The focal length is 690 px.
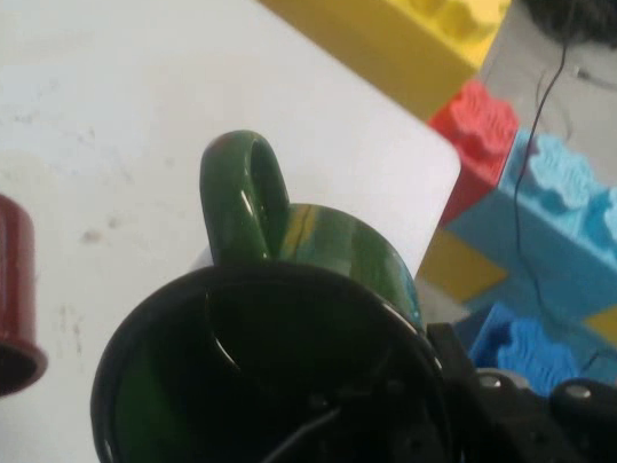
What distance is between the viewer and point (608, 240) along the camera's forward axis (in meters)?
1.09

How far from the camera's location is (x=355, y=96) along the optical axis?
670mm

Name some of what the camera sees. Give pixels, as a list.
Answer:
- green mug (275,353)

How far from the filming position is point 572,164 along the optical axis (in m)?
1.11

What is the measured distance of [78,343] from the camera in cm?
45.7

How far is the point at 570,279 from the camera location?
1.15 metres

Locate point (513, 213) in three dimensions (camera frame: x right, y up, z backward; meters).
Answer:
(0.321, 0.028, -1.096)

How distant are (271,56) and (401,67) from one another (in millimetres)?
372

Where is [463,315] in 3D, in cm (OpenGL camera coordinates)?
(29.4, -16.1, -132.1)

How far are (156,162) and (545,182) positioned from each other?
707 mm

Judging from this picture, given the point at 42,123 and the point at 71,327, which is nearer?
the point at 71,327

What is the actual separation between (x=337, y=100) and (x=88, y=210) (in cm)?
26.6

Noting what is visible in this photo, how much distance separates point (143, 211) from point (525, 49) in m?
1.74

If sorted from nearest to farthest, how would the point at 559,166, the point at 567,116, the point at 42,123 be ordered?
the point at 42,123, the point at 559,166, the point at 567,116

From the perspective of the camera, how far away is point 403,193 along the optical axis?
0.64 m

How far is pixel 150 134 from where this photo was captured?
552mm

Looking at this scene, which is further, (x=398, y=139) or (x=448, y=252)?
(x=448, y=252)

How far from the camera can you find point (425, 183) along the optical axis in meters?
0.66
